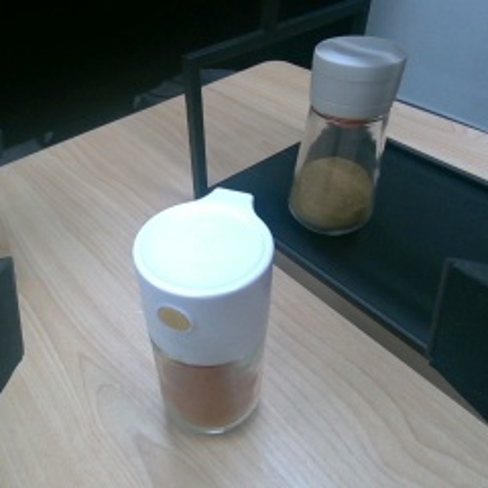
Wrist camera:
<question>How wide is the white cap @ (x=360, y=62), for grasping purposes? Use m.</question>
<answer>0.058 m</answer>
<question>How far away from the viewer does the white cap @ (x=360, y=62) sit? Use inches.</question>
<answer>11.6 in</answer>
